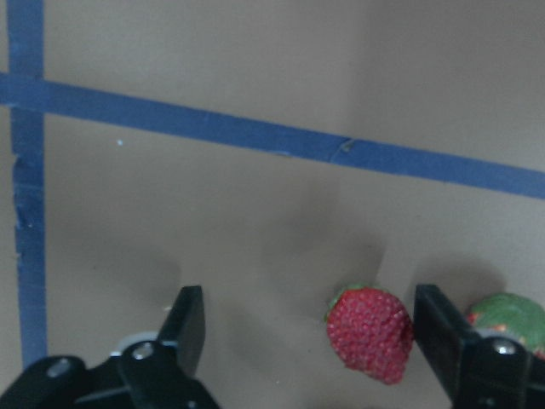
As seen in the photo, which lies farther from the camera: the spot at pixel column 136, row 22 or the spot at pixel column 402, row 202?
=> The spot at pixel column 402, row 202
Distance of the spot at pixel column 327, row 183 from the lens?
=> 13.9 cm
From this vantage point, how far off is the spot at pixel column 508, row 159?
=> 14.0 cm
